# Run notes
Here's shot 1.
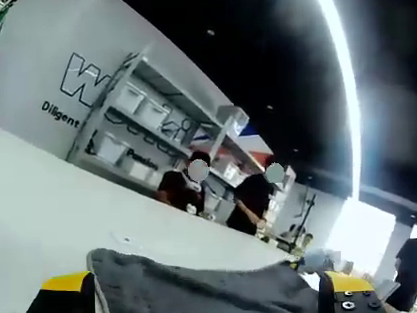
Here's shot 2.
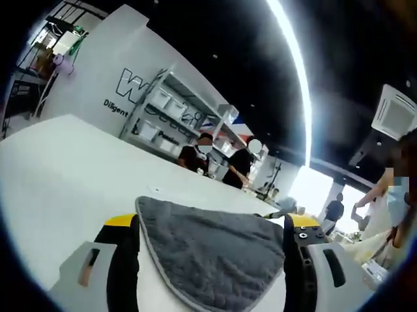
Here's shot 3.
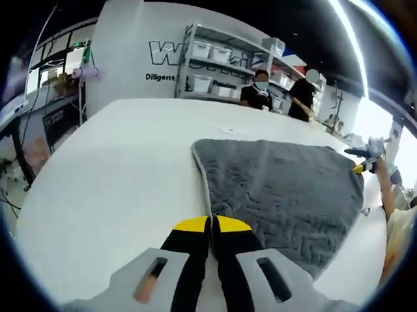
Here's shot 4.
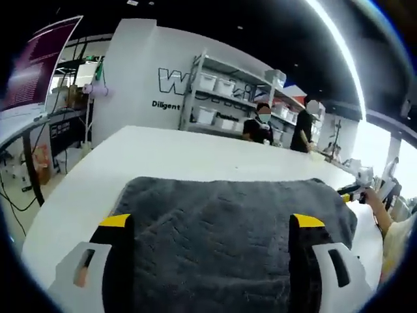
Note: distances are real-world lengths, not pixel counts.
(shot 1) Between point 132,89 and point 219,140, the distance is 1.35 metres.
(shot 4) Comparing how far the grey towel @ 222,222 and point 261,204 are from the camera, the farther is point 261,204.
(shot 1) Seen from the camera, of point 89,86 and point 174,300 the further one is point 89,86.
